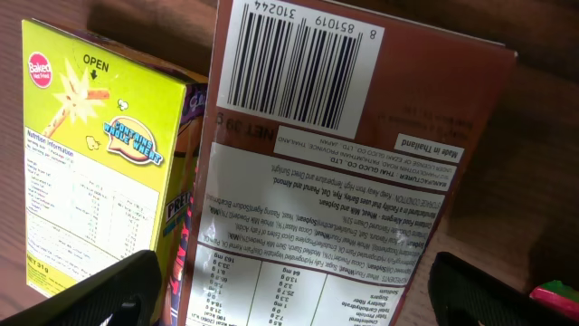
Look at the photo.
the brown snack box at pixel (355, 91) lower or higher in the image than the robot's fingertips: higher
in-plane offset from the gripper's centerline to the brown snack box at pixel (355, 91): 1 inch to the right; 2 inches up
